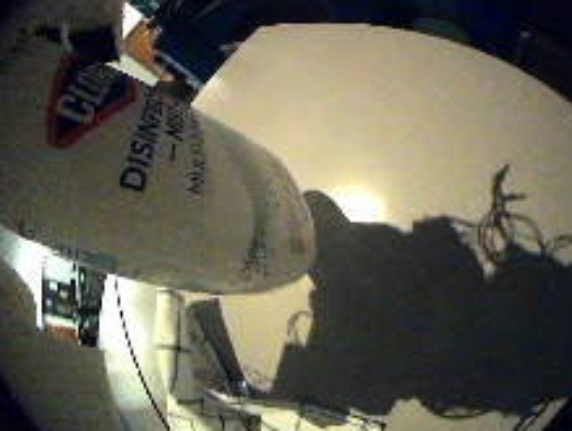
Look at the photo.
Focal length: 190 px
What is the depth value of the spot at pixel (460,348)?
Depth: 87 millimeters.
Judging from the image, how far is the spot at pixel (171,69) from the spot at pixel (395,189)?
The distance is about 4739 millimeters.
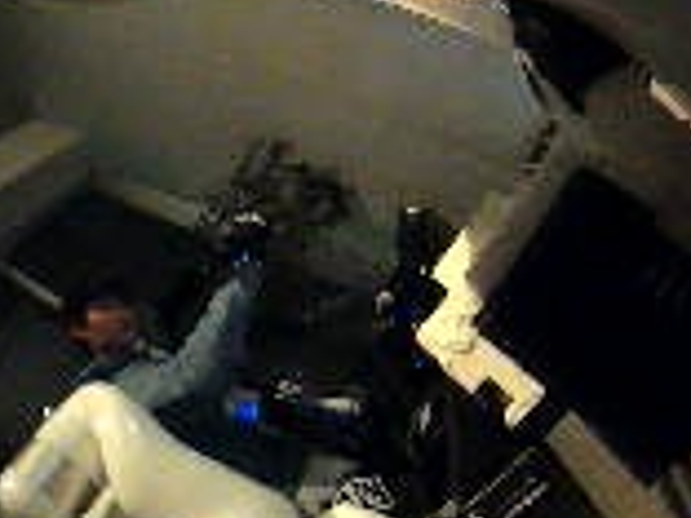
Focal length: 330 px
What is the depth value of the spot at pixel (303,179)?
Depth: 2086 millimeters.
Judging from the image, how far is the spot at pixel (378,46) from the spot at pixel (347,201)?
The distance is about 982 millimeters.
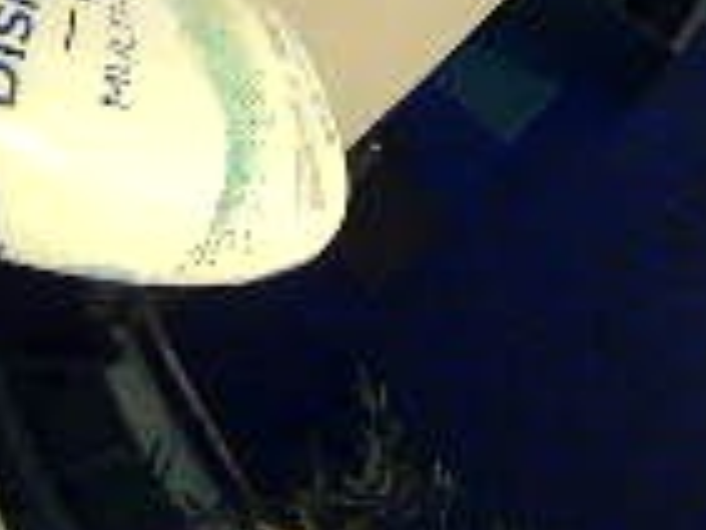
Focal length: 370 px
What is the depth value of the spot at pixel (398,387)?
Depth: 1629 millimeters.
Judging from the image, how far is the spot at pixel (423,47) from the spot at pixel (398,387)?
The distance is about 1427 millimeters.
